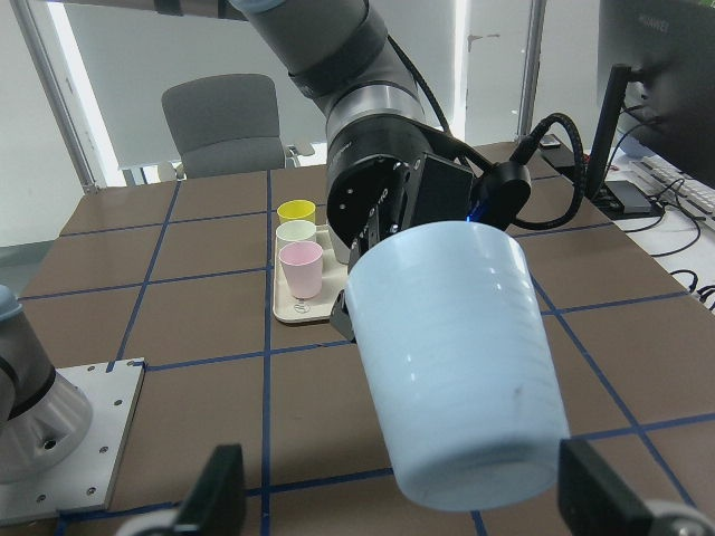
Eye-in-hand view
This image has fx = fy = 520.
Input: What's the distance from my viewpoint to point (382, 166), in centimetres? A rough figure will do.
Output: 30 centimetres, roughly.
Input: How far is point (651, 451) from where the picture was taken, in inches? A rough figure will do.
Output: 25 inches.
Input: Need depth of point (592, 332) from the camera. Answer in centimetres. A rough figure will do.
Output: Approximately 82 centimetres.
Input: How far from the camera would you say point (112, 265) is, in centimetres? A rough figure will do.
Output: Maybe 107 centimetres.
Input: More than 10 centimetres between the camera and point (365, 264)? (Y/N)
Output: Y
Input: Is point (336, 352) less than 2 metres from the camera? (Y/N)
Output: Y
